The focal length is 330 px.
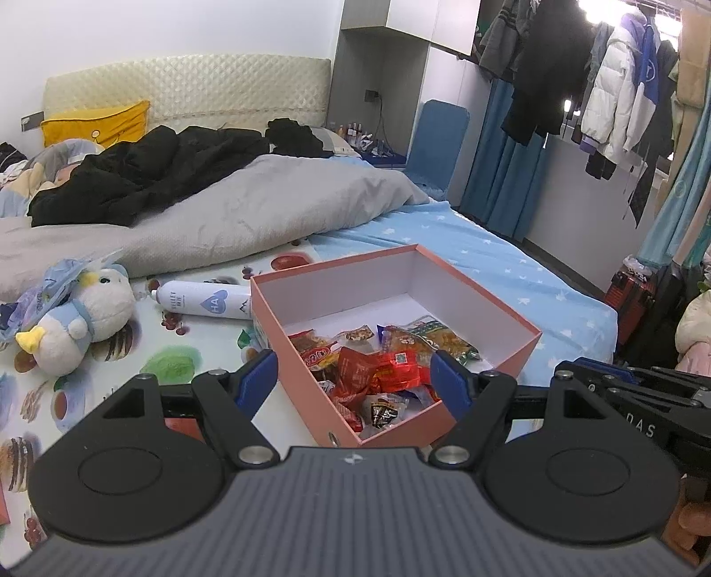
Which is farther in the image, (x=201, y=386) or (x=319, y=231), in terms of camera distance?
(x=319, y=231)

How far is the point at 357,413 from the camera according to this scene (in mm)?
388

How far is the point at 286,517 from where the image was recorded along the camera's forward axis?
0.043 m

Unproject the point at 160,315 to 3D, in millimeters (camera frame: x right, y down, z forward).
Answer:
(-349, 68, 519)

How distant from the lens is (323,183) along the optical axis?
0.867 meters

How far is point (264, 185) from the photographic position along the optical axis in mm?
850

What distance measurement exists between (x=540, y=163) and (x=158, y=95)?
2455 millimetres

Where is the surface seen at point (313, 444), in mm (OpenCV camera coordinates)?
(-52, 209, 376)

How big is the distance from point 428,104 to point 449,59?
0.387 meters

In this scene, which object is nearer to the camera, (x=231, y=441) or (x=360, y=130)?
(x=231, y=441)

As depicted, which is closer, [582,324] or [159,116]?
[582,324]

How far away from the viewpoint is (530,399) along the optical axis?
0.280 feet

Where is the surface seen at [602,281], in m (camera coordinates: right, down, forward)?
(1.734, 0.026, 1.847)

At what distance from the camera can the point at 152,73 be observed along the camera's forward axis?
1287 mm

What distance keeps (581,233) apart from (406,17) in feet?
5.928

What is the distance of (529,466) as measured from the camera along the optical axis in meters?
0.051

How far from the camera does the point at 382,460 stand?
58mm

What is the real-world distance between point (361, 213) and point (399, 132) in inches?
54.88

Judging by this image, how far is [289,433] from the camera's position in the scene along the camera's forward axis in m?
0.385

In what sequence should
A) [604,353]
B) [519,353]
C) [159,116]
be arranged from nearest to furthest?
[519,353], [604,353], [159,116]

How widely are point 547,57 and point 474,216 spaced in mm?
1601

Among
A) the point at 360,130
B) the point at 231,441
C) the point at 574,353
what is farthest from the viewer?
the point at 360,130

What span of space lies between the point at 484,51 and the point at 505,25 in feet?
0.652
